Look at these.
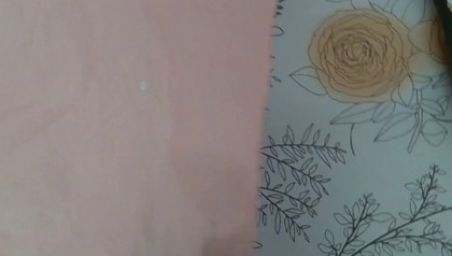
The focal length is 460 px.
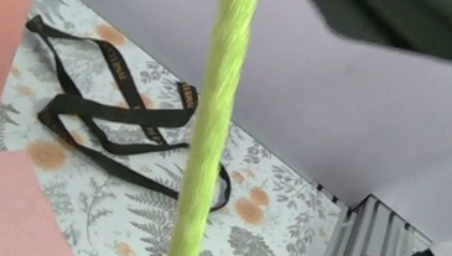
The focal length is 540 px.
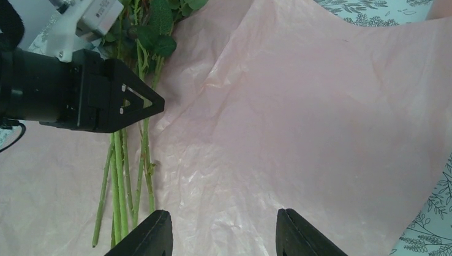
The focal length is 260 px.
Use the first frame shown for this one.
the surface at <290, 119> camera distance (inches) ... 7
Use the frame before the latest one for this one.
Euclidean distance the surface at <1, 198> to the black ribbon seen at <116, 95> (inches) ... 9
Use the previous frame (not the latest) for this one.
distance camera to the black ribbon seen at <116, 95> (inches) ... 28
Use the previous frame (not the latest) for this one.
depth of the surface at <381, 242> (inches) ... 30
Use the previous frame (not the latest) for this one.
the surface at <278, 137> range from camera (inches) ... 35
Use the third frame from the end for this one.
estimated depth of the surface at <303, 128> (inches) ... 7
